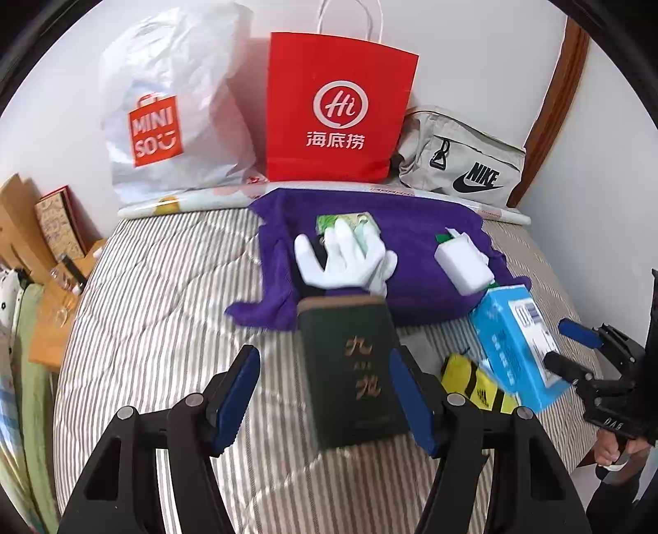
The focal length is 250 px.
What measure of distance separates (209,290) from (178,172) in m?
0.188

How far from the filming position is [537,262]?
41.8 centimetres

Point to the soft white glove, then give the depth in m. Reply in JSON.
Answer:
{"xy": [344, 263], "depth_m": 0.258}

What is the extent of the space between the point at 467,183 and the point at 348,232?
1.074 ft

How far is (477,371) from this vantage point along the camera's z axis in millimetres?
220

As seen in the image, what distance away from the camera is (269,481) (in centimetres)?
16.1

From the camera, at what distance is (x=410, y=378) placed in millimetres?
89

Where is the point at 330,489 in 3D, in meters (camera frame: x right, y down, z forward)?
(0.005, 0.172, 0.163)

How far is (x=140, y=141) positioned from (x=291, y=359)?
0.355 meters

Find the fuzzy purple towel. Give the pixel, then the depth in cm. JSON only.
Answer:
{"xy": [415, 247], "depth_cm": 35.3}

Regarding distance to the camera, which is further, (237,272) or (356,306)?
(237,272)

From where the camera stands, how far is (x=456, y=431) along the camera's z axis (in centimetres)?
5.9

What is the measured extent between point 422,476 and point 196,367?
9.46 inches

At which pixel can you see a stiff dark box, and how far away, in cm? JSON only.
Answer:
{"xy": [354, 378], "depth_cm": 16.8}

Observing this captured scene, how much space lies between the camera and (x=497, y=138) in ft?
1.222

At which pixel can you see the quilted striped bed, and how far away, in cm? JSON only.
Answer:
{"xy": [165, 312], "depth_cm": 24.5}

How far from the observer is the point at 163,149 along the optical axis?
0.258m

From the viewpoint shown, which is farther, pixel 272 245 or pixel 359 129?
pixel 359 129

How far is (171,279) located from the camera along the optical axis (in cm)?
27.3

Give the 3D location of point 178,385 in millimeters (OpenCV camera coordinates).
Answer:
(-140, 95, 200)

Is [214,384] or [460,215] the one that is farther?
[460,215]
